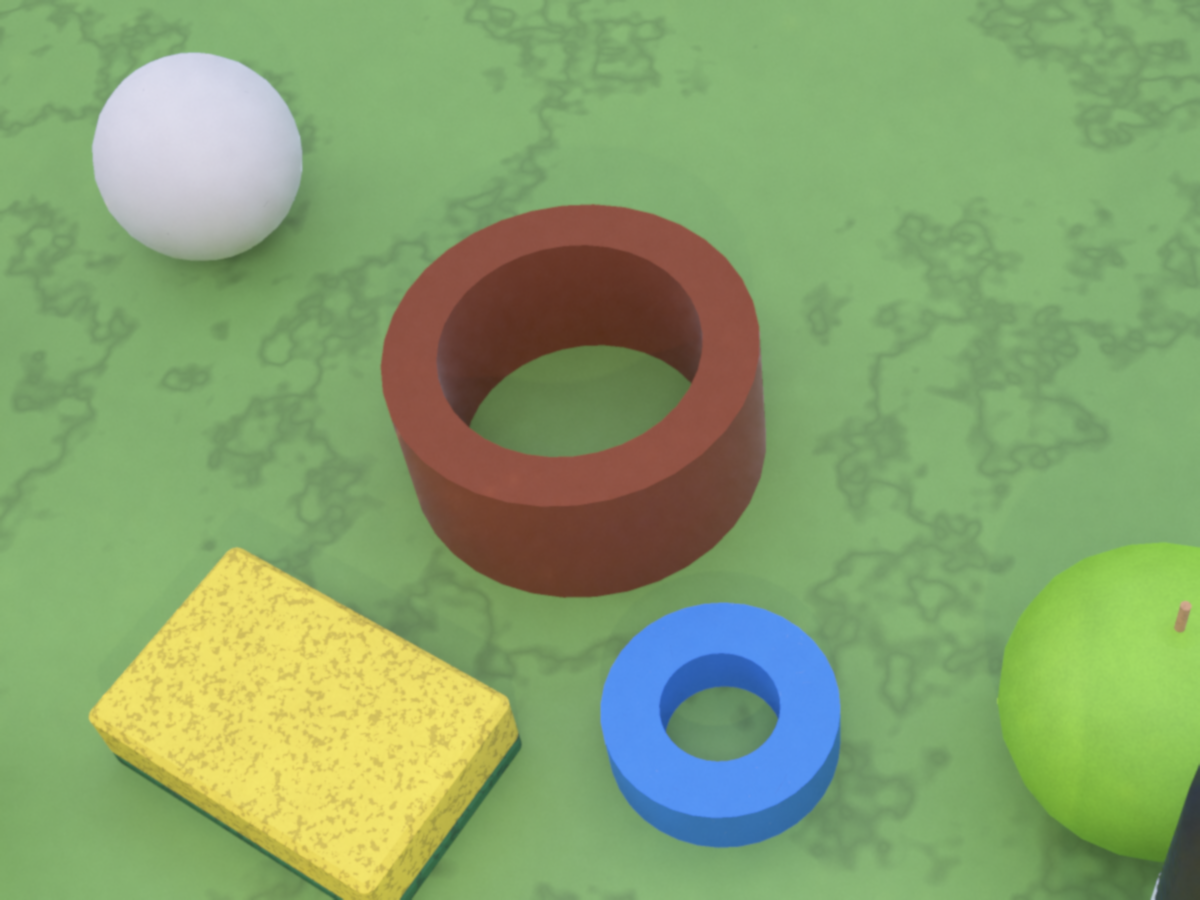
Say which is nearer to the lens: the ball seen at (197, 156) or the sponge seen at (309, 731). Reply in plain English.

The sponge is nearer the lens.

Give me the range from the camera to the point at (624, 505). In inches, please. Reply in plain English.

Somewhere near 20.2 inches.

Where along the depth axis is the point at (221, 572), counting from the camera (inches)? Reply in plain English.

Its depth is about 21.0 inches.

The point at (240, 54) to the ball seen at (197, 156), how far (inches)? Reply in plain English.

4.8 inches

From the camera's point of view, how much farther is the point at (290, 584) than the point at (1030, 728) (inches)? Reply in plain English.

Close to 2.9 inches.

